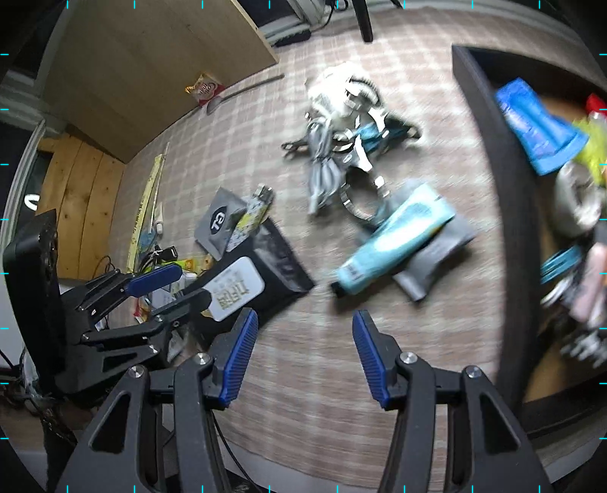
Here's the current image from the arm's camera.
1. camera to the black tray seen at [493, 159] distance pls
13.3 centimetres.
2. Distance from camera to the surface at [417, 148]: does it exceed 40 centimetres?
Nope.
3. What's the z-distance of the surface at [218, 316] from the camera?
23.0 centimetres.
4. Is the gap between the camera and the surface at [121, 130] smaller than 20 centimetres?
Nope.
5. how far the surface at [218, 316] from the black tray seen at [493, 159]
30.0 centimetres.
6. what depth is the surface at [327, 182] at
18.3 centimetres.
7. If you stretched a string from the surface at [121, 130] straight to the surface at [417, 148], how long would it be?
60.3 centimetres.
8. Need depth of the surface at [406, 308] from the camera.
16.1 centimetres.
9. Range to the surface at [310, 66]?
24.3 centimetres.
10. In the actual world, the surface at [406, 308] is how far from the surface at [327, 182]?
11.7 centimetres.
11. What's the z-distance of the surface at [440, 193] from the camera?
16.1 centimetres.
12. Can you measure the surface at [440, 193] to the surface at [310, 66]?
24.2 centimetres.
